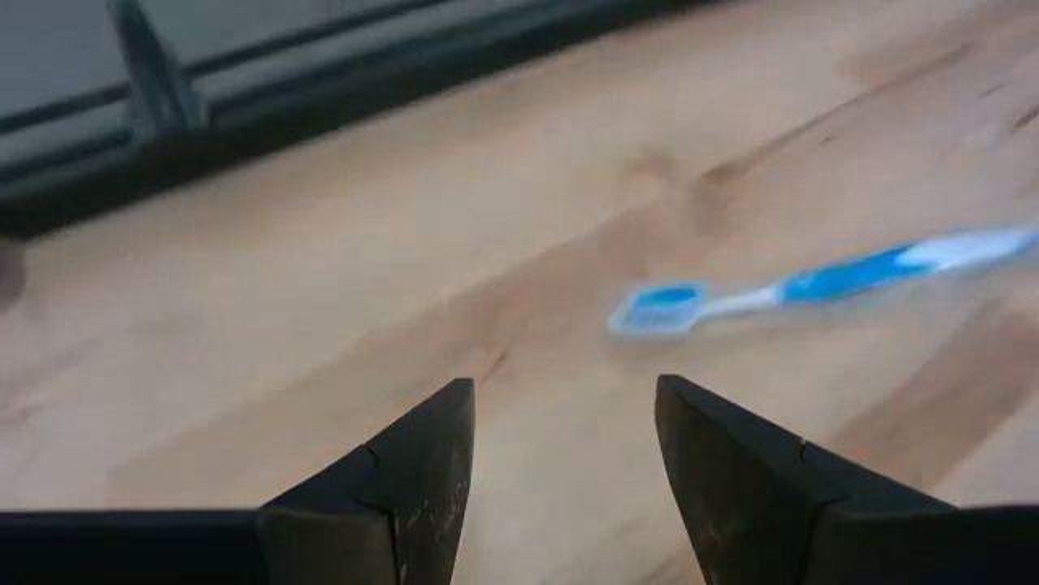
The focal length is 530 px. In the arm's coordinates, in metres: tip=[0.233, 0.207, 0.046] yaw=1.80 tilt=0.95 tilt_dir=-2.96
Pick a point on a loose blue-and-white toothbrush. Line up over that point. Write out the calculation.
Loose blue-and-white toothbrush: pixel (814, 285)
Going straight down, the gripper lands at: (545, 468)
Error right in the image ≈ 0.102 m
Error up in the image ≈ 0.070 m
Image right, in the arm's axes = (cos(yaw), sin(yaw)) = (cos(1.80), sin(1.80)) = (-0.227, 0.974)
Image up, in the arm's axes = (-sin(yaw), cos(yaw)) = (-0.974, -0.227)
Move = error right × image right + error up × image up = 0.102 × (-0.227, 0.974) + 0.070 × (-0.974, -0.227) = (-0.091, 0.083) m
New position = tip + move = (0.233, 0.207) + (-0.091, 0.083) = (0.142, 0.290) m
Distance to move = √((-0.091)² + 0.083²) = 0.123 m
Lined up before the move (within 0.02 m)? 0.123 ≥ 0.02, so no
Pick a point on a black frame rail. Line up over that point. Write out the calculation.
Black frame rail: pixel (325, 98)
Going straight down, the gripper lands at: (545, 468)
Error right in the image ≈ -0.088 m
Error up in the image ≈ 0.139 m
Image right, in the arm's axes = (cos(yaw), sin(yaw)) = (cos(1.80), sin(1.80)) = (-0.227, 0.974)
Image up, in the arm's axes = (-sin(yaw), cos(yaw)) = (-0.974, -0.227)
Move = error right × image right + error up × image up = -0.088 × (-0.227, 0.974) + 0.139 × (-0.974, -0.227) = (-0.115, -0.117) m
New position = tip + move = (0.233, 0.207) + (-0.115, -0.117) = (0.118, 0.090) m
Distance to move = √((-0.115)² + (-0.117)²) = 0.164 m
Lined up before the move (within 0.02 m)? 0.164 ≥ 0.02, so no
